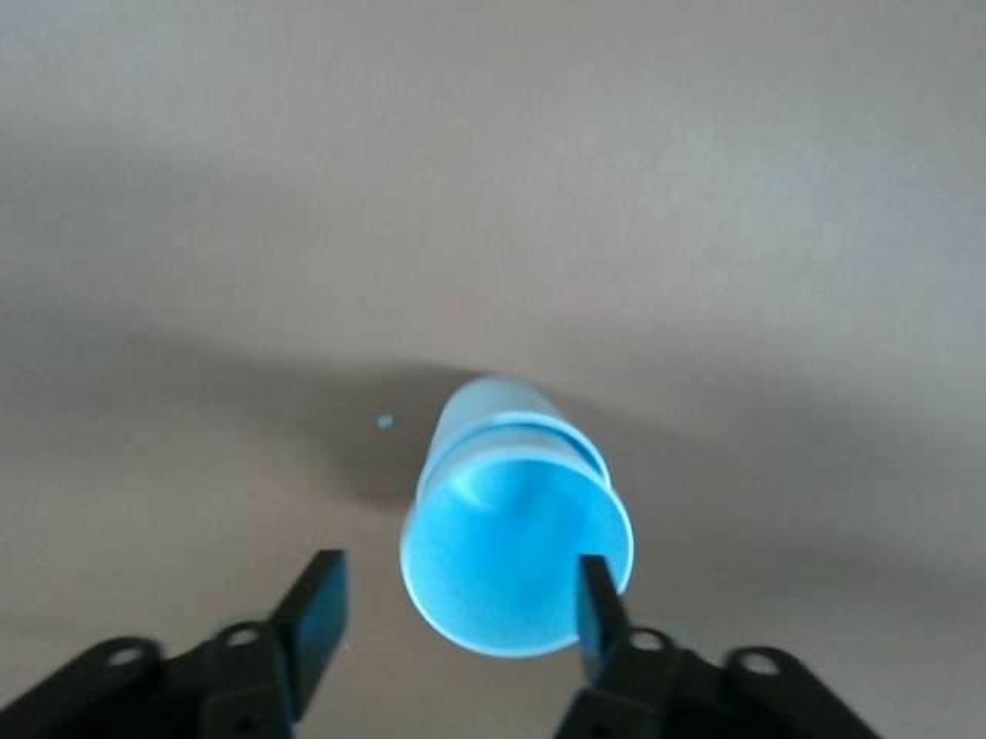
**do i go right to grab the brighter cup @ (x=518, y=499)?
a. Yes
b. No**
a. Yes

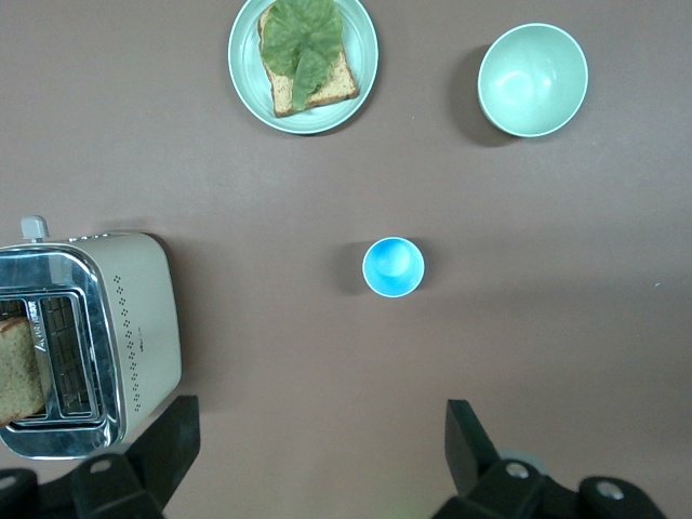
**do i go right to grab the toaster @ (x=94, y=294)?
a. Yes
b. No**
b. No

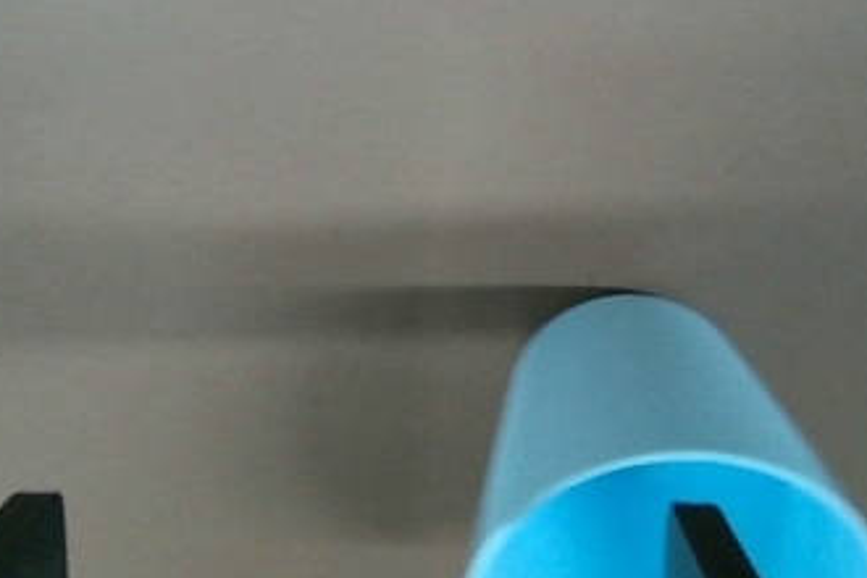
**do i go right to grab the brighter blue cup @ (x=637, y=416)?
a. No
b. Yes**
b. Yes

